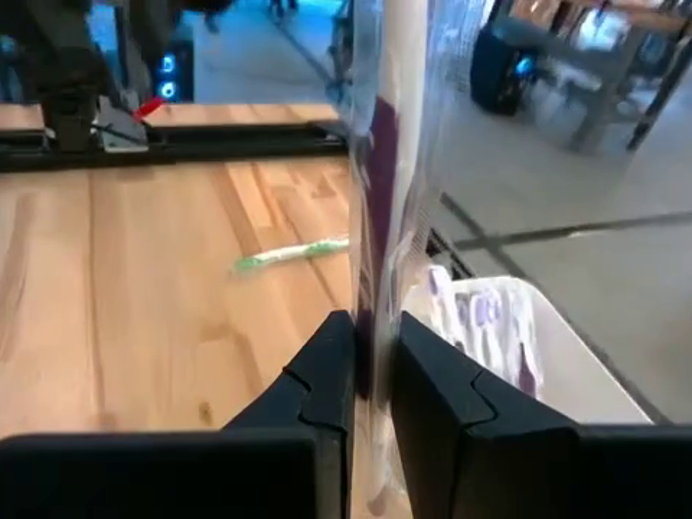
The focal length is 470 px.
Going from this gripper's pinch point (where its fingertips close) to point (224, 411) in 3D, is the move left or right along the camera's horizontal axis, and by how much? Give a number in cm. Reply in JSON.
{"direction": "left", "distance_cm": 9.9}

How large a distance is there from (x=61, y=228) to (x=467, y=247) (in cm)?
184.4

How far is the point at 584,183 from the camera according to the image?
110.35 inches

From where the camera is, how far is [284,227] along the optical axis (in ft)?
1.77

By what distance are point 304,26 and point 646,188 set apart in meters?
2.98

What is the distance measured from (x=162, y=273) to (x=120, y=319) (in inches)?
2.55

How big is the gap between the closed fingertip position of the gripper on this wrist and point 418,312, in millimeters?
267

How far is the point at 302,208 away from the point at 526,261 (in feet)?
5.76

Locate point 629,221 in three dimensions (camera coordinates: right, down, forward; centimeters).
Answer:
(152.8, -20.7, 254.9)

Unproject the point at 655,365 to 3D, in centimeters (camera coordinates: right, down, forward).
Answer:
(113.7, 38.9, 173.9)

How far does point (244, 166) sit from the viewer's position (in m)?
0.63

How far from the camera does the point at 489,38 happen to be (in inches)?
127.77

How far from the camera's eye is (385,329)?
90mm

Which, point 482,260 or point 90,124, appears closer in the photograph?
point 90,124

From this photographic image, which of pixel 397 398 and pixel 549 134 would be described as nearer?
pixel 397 398

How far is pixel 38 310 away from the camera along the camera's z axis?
38.9 cm

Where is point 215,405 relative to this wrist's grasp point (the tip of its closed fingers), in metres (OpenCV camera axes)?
(-0.107, 0.093, 0.243)

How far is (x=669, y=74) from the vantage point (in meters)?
3.13

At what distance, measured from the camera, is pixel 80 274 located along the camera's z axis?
427 millimetres

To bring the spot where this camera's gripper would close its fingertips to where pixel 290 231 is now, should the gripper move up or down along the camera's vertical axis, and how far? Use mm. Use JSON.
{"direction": "up", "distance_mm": 50}

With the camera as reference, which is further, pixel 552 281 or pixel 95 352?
pixel 552 281

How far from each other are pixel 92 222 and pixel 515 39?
3.34 m

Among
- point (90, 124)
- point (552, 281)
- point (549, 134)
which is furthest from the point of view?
point (549, 134)

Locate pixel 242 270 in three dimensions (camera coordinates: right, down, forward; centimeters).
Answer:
(-10.4, 1.1, 47.1)

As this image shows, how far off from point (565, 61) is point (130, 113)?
328.7cm

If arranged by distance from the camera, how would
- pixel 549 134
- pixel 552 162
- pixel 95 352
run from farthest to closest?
1. pixel 549 134
2. pixel 552 162
3. pixel 95 352

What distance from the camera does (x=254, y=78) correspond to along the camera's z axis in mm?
3005
